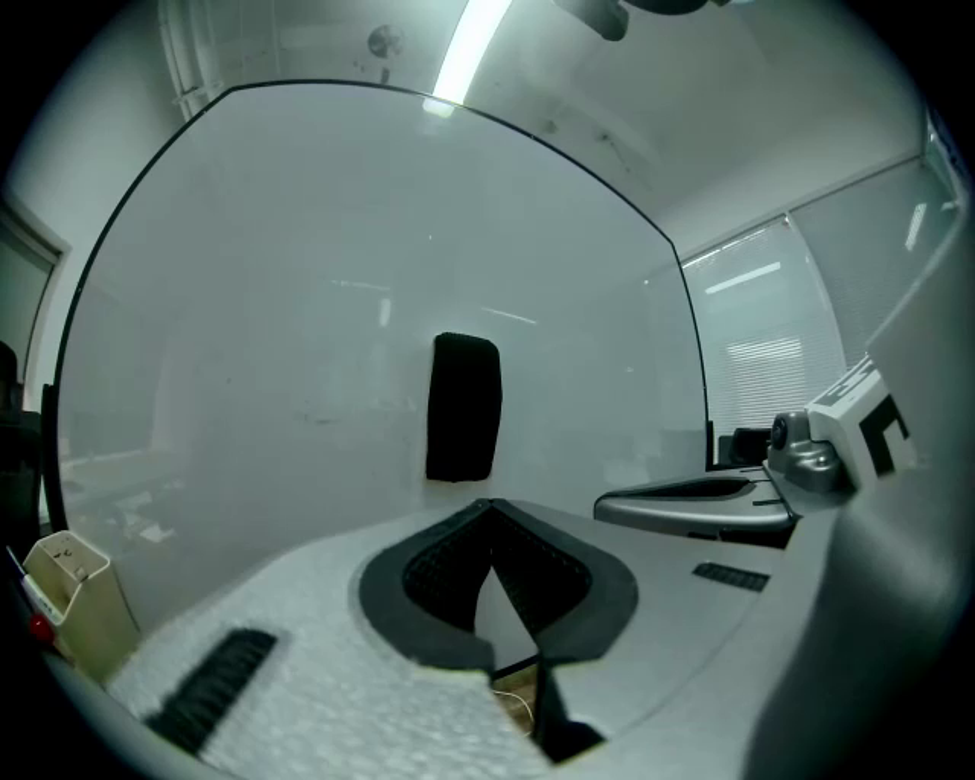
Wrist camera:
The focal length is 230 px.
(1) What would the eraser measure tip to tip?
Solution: 12.0 cm
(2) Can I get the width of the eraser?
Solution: 5.8 cm
